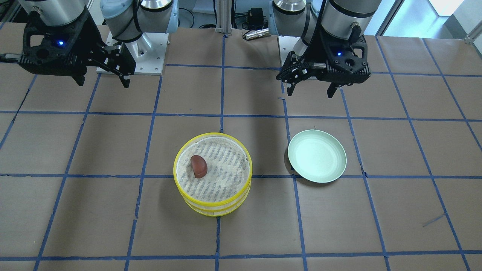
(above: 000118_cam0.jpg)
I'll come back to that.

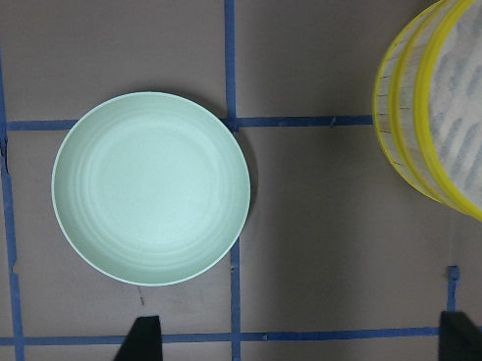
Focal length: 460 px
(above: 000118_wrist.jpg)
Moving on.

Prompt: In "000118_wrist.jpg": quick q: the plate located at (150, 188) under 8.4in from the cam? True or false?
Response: false

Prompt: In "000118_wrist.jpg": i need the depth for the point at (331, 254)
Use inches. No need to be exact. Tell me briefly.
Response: Somewhere near 20in.

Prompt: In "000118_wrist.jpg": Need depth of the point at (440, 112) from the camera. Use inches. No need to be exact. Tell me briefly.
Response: Close to 15in.

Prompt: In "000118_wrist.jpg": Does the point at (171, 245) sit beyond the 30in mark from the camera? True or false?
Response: false

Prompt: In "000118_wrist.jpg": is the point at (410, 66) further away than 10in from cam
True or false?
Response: true

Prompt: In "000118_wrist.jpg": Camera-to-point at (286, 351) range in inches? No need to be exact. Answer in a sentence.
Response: The point at (286, 351) sits about 21in away.

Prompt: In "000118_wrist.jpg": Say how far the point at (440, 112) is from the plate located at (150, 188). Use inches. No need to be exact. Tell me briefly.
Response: approx 12in

